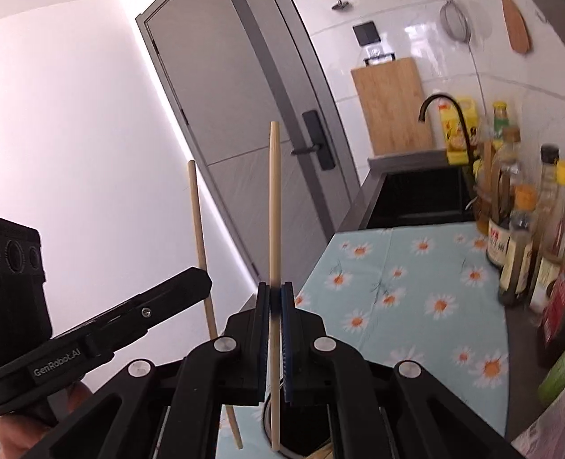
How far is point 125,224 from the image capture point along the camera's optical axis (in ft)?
4.136

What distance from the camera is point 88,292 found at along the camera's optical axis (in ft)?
3.504

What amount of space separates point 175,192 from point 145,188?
0.653 feet

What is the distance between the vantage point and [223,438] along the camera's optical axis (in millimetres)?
322

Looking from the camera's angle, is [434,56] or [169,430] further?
[434,56]

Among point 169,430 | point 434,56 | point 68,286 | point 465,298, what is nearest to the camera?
point 169,430

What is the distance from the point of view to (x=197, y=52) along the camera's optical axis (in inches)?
45.63

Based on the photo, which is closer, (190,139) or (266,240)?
(190,139)

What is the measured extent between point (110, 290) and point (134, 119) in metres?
0.929

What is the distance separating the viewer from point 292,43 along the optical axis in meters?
0.956

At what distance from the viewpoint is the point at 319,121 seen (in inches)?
43.92

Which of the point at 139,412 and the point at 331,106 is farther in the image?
the point at 331,106

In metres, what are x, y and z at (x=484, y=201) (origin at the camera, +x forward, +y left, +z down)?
(0.460, -0.426, -0.057)

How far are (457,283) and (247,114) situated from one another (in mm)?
1176

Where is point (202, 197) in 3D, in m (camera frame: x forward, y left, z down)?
(1.660, 0.502, -0.202)

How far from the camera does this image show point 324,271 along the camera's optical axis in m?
0.626

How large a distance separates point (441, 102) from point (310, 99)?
0.549m

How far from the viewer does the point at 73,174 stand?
1.018 meters

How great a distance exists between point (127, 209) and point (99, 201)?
0.163m

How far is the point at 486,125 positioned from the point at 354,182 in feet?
2.553

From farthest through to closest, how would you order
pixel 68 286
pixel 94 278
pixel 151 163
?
pixel 151 163
pixel 94 278
pixel 68 286

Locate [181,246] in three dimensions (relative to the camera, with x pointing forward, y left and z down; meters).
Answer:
(1.541, 0.593, 0.100)

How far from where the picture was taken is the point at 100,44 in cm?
102.9
